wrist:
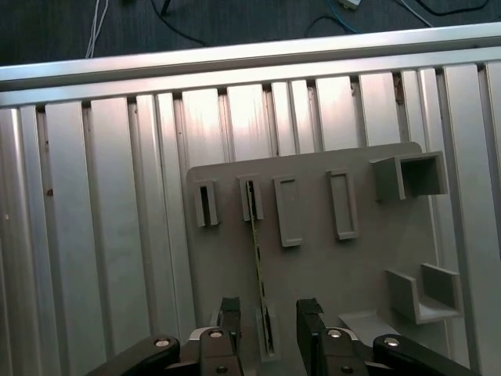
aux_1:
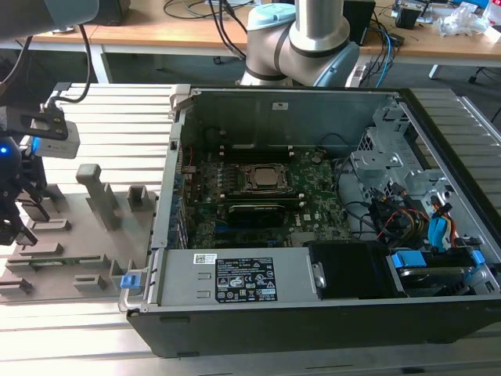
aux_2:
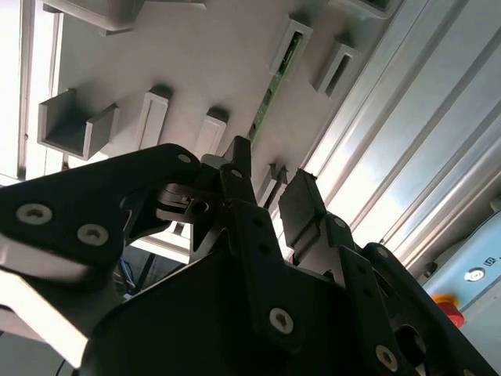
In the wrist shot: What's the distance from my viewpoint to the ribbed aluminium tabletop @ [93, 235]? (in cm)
26.7
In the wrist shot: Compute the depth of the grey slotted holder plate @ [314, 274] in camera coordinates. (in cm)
26.4
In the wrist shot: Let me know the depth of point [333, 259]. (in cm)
26.5
